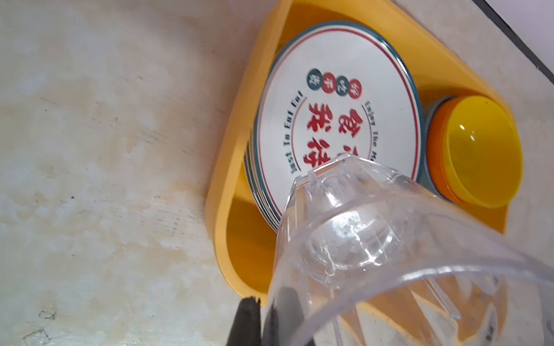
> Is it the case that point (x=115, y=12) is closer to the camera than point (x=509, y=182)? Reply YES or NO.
YES
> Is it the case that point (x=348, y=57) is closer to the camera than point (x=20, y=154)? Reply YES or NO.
NO
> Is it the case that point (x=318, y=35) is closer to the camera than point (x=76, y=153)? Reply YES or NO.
NO
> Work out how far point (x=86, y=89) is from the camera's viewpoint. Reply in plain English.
The estimated depth of point (x=86, y=89) from the camera is 22 cm.
